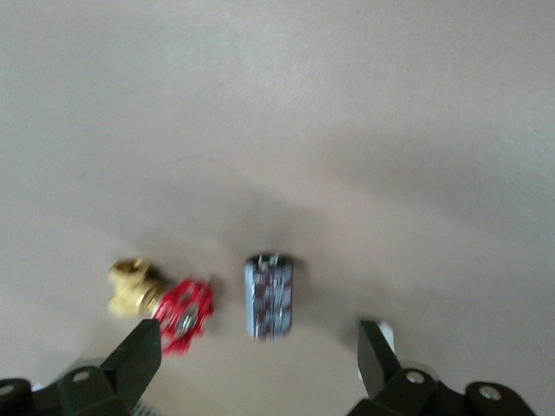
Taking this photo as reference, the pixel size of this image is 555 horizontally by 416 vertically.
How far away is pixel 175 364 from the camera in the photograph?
0.267 m

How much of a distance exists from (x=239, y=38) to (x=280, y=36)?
24 mm

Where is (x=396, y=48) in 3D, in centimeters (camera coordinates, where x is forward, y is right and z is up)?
(17.0, 5.9, 8.3)

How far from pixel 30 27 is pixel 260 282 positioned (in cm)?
22.0

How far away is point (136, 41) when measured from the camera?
20.2cm

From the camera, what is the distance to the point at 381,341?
0.421 feet

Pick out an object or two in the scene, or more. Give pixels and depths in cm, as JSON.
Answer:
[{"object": "red-handled brass valve", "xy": [163, 306], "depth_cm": 19.8}, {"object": "capacitor", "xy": [270, 295], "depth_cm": 20.0}]

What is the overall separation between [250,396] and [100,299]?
0.141 m

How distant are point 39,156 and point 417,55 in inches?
10.16

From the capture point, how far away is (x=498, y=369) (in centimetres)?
20.3

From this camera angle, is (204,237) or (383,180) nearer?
(383,180)

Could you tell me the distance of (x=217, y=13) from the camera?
186mm

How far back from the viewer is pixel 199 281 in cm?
23.9

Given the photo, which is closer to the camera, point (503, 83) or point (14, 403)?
point (14, 403)

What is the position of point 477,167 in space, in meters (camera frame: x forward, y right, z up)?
(0.176, 0.104, 0.023)

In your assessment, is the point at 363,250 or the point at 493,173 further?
the point at 363,250

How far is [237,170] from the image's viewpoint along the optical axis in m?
0.209

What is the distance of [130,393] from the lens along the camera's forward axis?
122 mm
